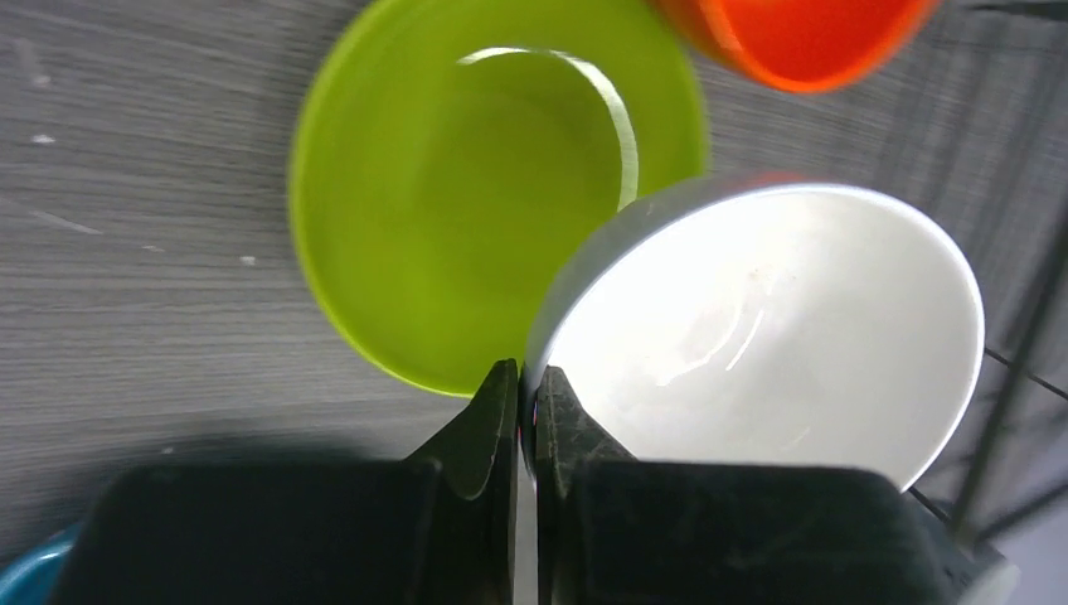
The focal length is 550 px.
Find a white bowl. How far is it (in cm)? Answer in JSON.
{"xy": [758, 324], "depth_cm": 17.2}
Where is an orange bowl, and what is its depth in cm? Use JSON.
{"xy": [806, 44], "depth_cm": 17.4}
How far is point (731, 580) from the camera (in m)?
0.03
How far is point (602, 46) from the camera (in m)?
0.18
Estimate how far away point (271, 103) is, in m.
0.15
